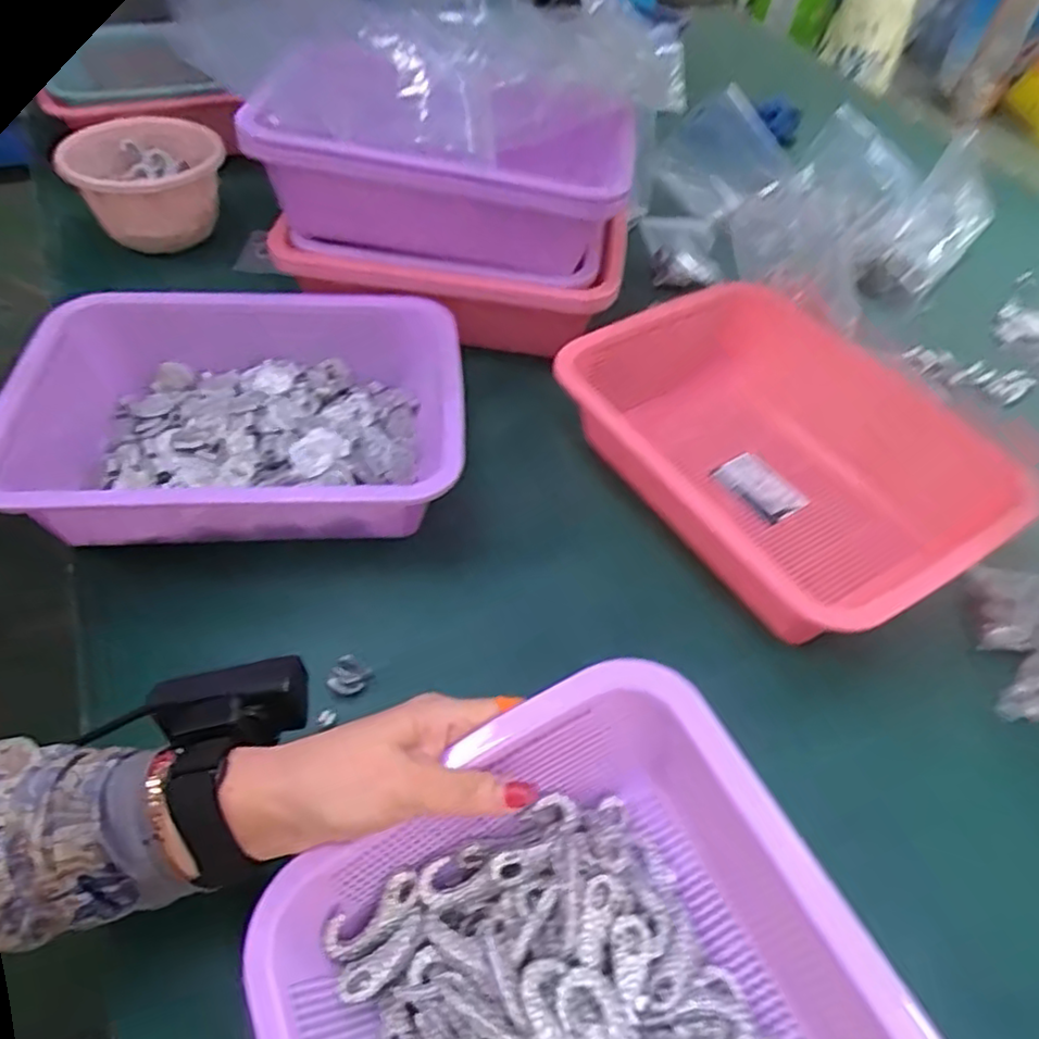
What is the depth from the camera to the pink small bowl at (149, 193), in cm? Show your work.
Edges: (51, 160), (225, 160)
True size across the view ≈ 17.7 cm
Size in the image = 225 - 51 = 174 px
Focal length ≈ 730 px
Depth = focal length × true size / size in the image = 730 × 17.7 / 174 = 74.3 cm
